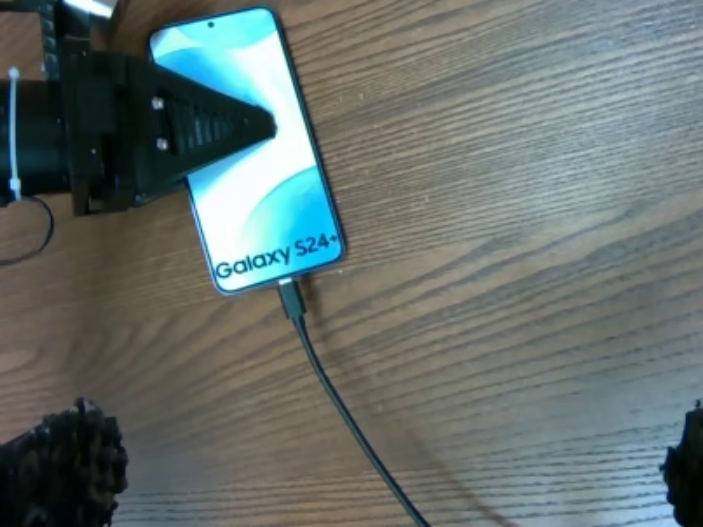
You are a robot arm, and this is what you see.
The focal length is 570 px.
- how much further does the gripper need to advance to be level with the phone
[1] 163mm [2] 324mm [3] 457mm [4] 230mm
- 4
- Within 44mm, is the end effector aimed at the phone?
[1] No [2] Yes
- 1
